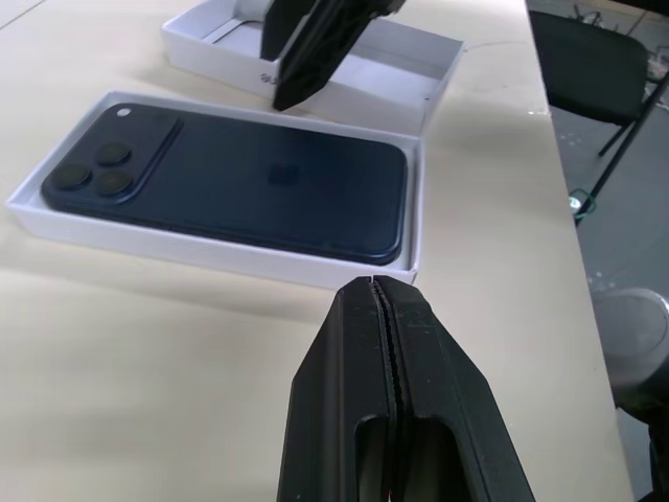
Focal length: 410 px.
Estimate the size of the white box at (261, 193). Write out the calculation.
Physical span ~ 17.3 cm
Edge pixels: (46, 157), (421, 220)
Apparent span = sqrt((421 - 46)**2 + (220 - 157)**2) = 380 px
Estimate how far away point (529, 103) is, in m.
0.294
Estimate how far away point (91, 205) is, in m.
0.169
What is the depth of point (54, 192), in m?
0.170
